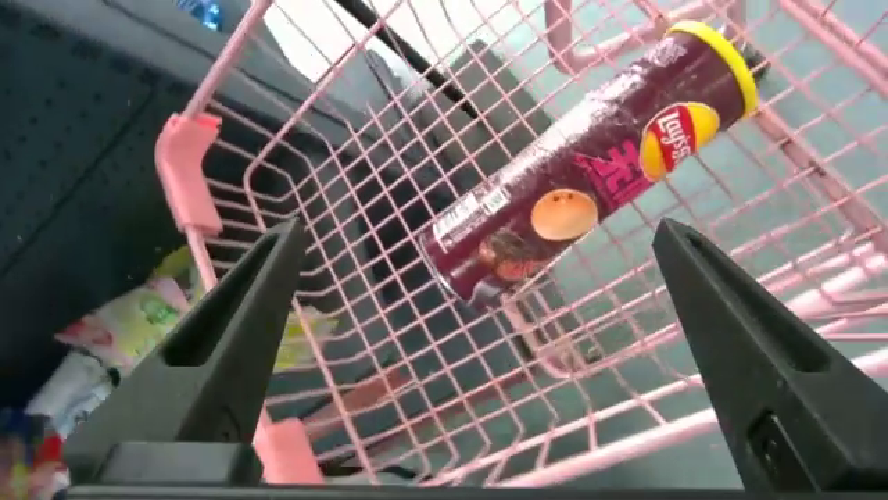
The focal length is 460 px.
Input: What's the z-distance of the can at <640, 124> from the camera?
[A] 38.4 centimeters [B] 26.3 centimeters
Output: [B] 26.3 centimeters
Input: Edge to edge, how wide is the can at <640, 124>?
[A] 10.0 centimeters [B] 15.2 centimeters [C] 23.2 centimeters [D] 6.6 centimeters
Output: [D] 6.6 centimeters
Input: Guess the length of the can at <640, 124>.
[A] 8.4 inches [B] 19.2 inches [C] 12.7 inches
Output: [A] 8.4 inches
